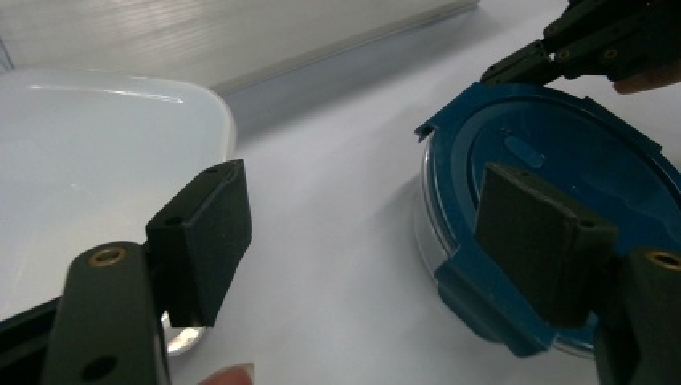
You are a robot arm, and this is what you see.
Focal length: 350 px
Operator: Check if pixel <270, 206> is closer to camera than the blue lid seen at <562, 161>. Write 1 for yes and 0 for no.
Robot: 0
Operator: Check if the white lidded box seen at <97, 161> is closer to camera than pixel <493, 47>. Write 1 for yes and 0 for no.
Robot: 1
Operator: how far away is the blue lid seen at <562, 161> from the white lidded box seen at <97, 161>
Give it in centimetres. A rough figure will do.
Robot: 24 centimetres or so.
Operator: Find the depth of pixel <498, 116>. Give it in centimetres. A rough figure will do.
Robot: It's about 19 centimetres away.
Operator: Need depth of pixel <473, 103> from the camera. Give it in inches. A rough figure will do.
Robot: Estimated at 8 inches.
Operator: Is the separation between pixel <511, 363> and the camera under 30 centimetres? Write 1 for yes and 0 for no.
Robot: 1
